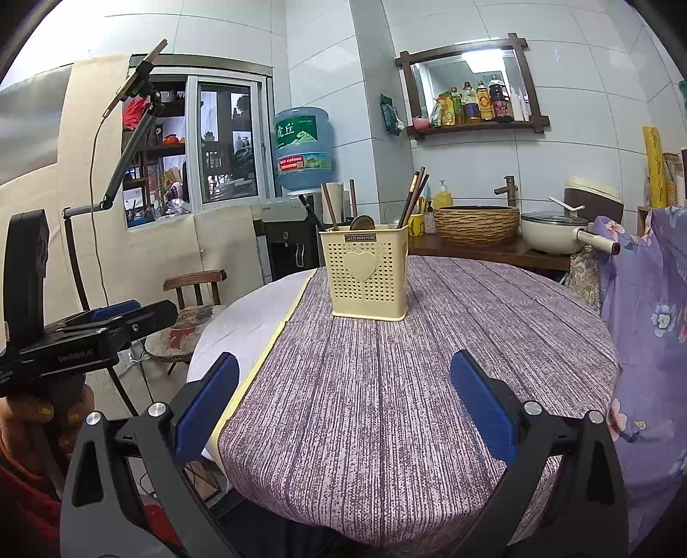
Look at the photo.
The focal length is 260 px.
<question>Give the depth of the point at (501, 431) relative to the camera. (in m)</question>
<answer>It's 0.064 m away.</answer>
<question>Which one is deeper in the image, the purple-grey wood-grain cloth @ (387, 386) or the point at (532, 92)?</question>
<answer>The more distant is the point at (532, 92).</answer>
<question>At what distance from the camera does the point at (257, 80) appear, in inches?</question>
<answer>41.9 in, roughly.</answer>
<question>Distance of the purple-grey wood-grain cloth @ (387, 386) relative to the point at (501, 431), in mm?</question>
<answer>Roughly 227 mm in a straight line.</answer>
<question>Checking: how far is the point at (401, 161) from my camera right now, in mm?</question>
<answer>Depth: 1242 mm.</answer>
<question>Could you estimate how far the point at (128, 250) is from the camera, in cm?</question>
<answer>Looks like 75.1 cm.</answer>
